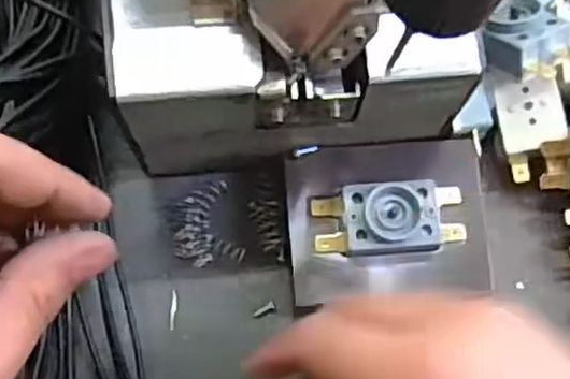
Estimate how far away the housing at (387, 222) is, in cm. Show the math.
Endpoints: (309, 213), (462, 202)
True size ≈ 6.1 cm
Size in the image = √((462 − 309)² + (213 − 202)²) = 153 px
Focal length ≈ 710 px
Depth = focal length × true size / size in the image = 710 × 6.1 / 153 = 28.3 cm
